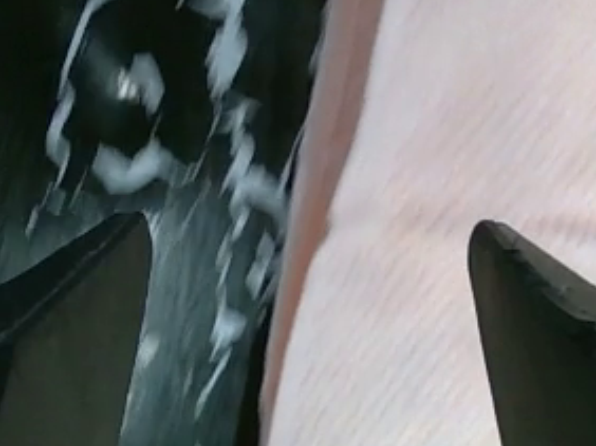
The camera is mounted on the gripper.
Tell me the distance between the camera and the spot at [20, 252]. 7.6 in
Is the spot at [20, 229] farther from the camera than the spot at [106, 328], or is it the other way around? the spot at [20, 229]
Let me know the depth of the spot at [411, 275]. 8.6 in
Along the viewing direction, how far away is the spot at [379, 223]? 8.2 in
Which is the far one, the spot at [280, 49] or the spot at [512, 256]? the spot at [280, 49]
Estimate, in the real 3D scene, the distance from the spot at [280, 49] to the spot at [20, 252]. 3.0 in
